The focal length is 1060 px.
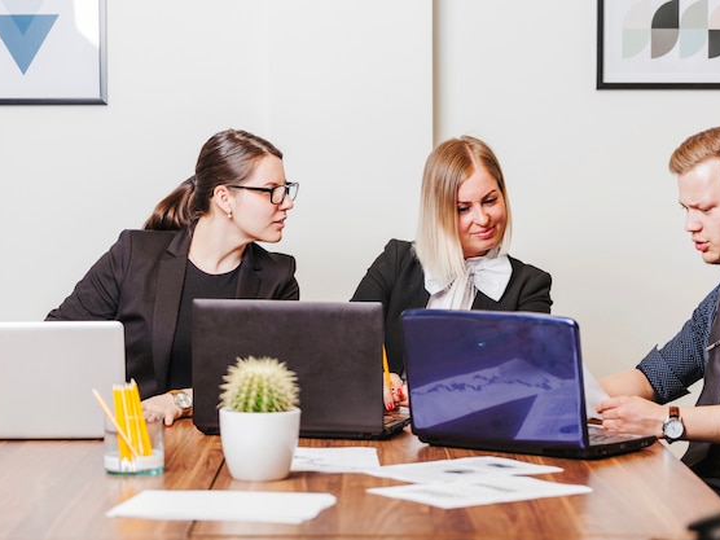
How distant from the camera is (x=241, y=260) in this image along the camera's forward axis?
2.90 meters

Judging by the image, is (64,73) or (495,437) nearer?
(495,437)

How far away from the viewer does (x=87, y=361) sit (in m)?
1.90

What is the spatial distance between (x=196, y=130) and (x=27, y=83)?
0.53m

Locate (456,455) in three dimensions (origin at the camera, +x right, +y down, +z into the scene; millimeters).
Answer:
(168, 322, 1849)

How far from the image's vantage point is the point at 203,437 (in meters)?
1.99

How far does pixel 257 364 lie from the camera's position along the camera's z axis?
1692 mm

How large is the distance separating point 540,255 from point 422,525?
2007 mm

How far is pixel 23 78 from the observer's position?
3.29m

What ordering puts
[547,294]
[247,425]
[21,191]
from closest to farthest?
[247,425], [547,294], [21,191]

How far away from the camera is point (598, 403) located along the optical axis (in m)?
2.03

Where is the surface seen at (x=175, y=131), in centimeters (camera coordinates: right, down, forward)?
(-57, -43, 332)

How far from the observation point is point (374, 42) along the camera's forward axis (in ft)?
10.5

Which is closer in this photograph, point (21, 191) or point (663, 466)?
point (663, 466)

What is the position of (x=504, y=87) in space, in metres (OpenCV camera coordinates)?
(0.45, -0.57, 3.29)

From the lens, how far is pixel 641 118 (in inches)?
130

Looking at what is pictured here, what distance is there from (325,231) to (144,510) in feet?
6.05

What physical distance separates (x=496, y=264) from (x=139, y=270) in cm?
94

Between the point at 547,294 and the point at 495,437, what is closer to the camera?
the point at 495,437

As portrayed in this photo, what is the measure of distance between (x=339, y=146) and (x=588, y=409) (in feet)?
4.60

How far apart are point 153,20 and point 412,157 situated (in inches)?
36.1

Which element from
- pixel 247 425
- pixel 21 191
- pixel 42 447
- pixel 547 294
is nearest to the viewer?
pixel 247 425

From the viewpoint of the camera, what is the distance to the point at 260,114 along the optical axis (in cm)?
331
